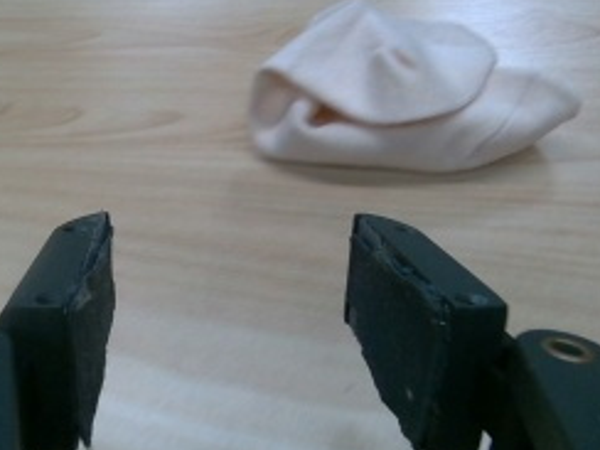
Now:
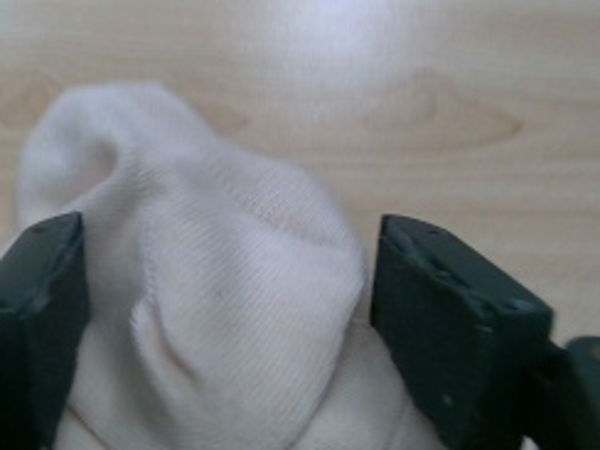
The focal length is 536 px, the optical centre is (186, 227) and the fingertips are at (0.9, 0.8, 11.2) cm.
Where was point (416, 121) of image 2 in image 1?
[530, 33]
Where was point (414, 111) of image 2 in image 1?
[528, 29]
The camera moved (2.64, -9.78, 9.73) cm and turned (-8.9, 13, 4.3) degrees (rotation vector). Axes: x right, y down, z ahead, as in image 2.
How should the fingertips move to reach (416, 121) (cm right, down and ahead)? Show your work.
In image 1: (530, 33)
Lens distortion: small
With the camera's turn undone = (530, 33) rotated by (8.9, -13, -4.3) degrees = (378, -61)
Parallax in y = -61 - 121 = -182 px
Pixels from centre = -61 - 227 = -288 px
Depth = (focal length * move down - pixels from centre * move ahead) / parallax = (536 * (-9.78) - (-288) * 9.73) / (-182) = (-5242.08 - (-2802.24)) / (-182) = -2439.84 / (-182) = 13.4 cm
Right of the camera = (x - centre x) * depth / focal length = (416 - 186) * 13.4 / 536 = 5.8 cm
Down from the camera = (y - centre y) * depth / focal length = (121 - 227) * 13.4 / 536 = -2.7 cm
From the fingertips = (right, down, depth) - fingertips = (5.8, -2.7, 13.4) - (0.9, 0.8, 11.2) = (4.9, -3.5, 2.2) cm
If I closed now, would that point be between the fingertips? no
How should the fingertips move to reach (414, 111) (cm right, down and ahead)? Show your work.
In image 1: (528, 29)
Lens distortion: small
With the camera's turn undone = (528, 29) rotated by (8.9, -13, -4.3) degrees = (376, -65)
Parallax in y = -65 - 111 = -176 px
Pixels from centre = -65 - 227 = -292 px
Depth = (focal length * move down - pixels from centre * move ahead) / parallax = (536 * (-9.78) - (-292) * 9.73) / (-176) = (-5242.08 - (-2841.16)) / (-176) = -2400.92 / (-176) = 13.6 cm
Right of the camera = (x - centre x) * depth / focal length = (414 - 186) * 13.6 / 536 = 5.8 cm
Down from the camera = (y - centre y) * depth / focal length = (111 - 227) * 13.6 / 536 = -2.9 cm
From the fingertips = (right, down, depth) - fingertips = (5.8, -2.9, 13.6) - (0.9, 0.8, 11.2) = (4.9, -3.7, 2.4) cm
If I closed now, would that point be between the fingertips? no
